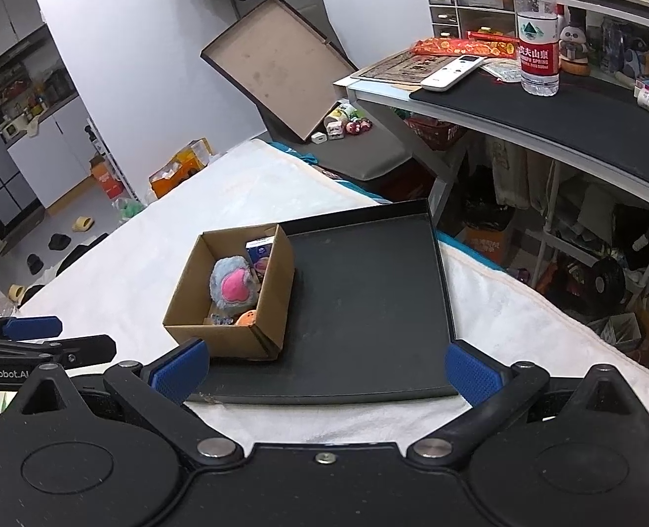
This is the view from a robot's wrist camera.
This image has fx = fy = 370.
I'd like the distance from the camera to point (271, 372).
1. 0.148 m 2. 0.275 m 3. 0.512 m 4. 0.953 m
3.

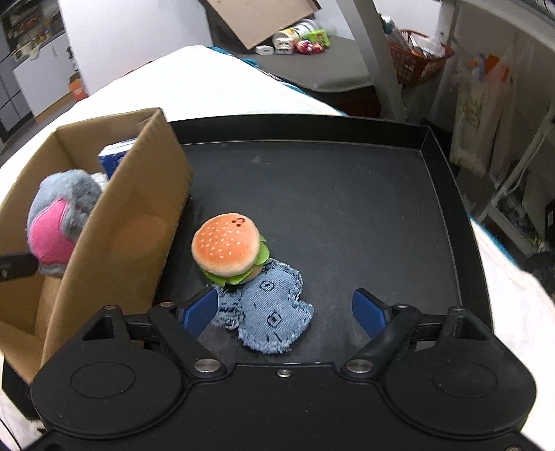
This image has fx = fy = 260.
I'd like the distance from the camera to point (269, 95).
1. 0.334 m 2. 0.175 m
1.

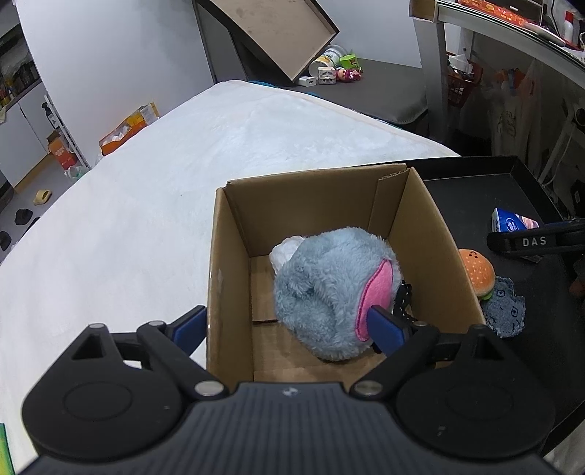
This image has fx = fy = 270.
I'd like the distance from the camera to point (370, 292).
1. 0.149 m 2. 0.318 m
1.

